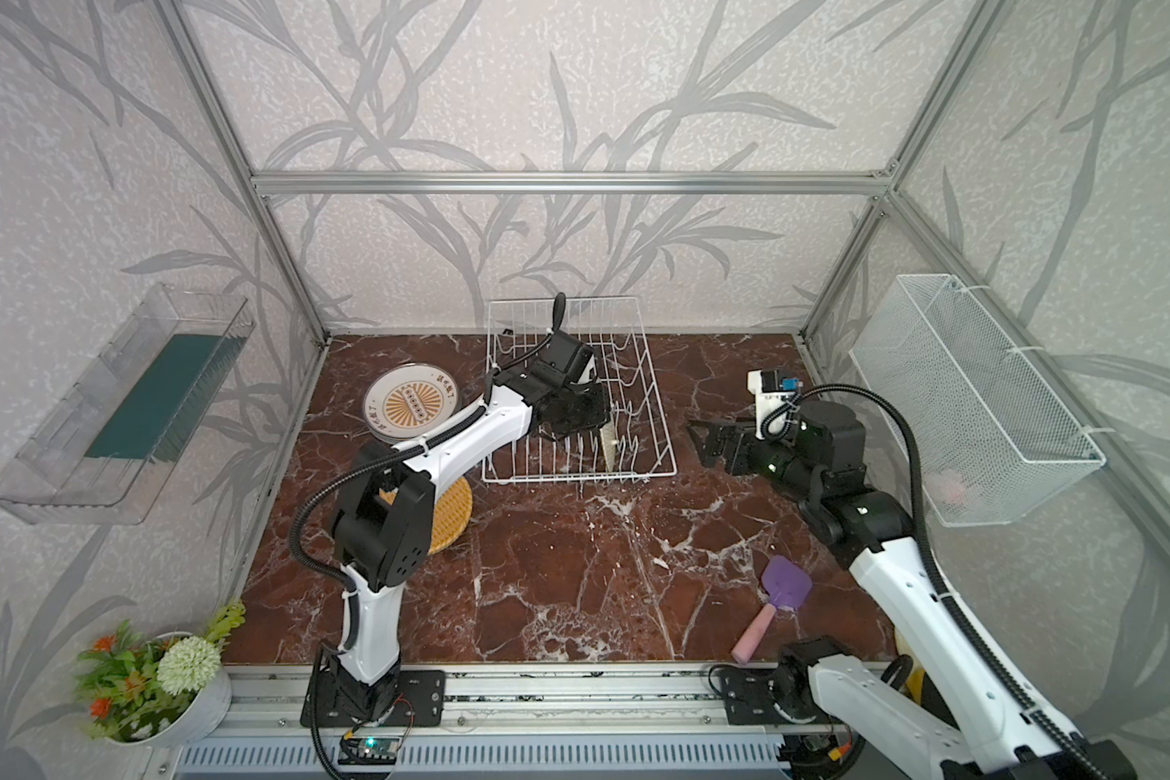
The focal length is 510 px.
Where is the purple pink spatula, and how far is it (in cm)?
(788, 584), 85.6 cm
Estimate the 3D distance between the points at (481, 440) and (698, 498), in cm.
54.9
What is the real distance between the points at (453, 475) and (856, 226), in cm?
98.4
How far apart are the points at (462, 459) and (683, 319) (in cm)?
85.1
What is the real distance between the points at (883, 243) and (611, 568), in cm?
83.2
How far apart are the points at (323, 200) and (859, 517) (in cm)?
102.3
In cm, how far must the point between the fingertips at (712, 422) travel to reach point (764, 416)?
11.5
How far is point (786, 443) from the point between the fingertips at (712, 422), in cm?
13.2
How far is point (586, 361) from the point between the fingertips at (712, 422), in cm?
21.7
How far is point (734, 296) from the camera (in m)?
1.216
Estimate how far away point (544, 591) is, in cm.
85.6
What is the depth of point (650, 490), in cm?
97.5
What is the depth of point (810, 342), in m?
1.277
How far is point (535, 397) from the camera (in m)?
0.644
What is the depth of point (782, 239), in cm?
109.4
